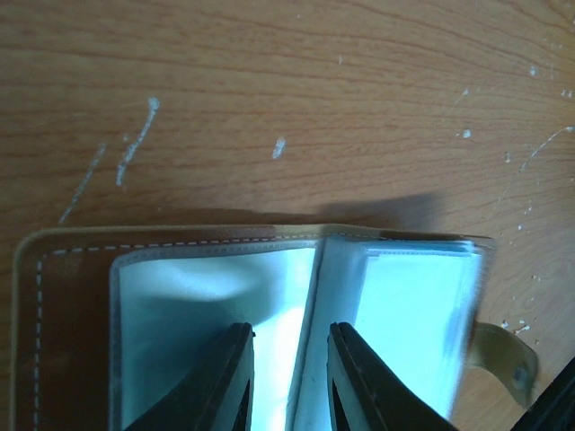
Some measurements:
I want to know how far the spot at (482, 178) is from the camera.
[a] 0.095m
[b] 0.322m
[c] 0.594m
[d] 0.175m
d
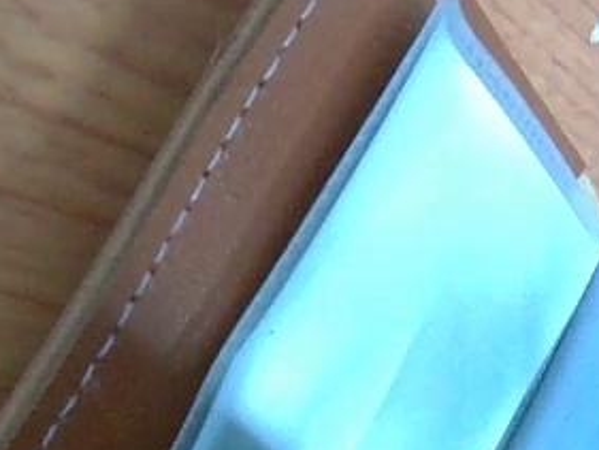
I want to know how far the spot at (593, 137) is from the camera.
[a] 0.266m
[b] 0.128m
b
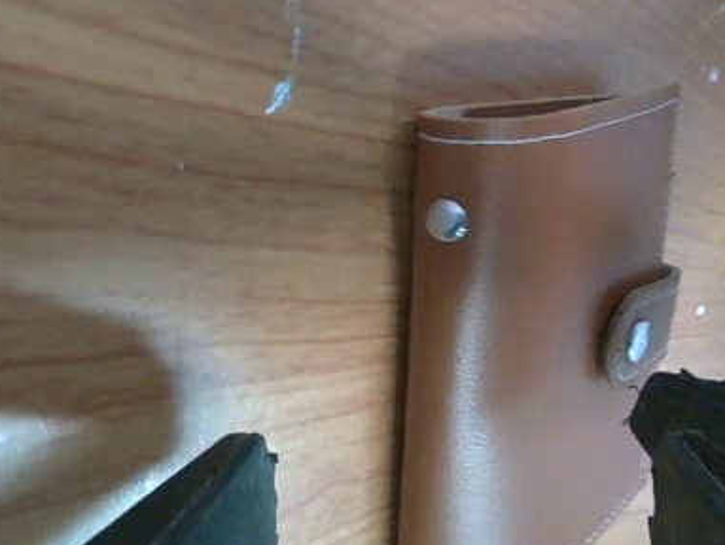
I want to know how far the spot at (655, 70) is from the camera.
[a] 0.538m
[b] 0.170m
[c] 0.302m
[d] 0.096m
b
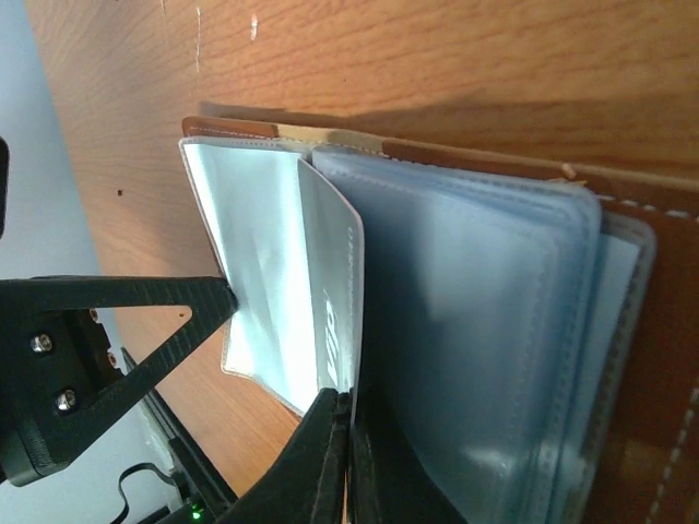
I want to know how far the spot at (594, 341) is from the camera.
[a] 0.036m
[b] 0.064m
b
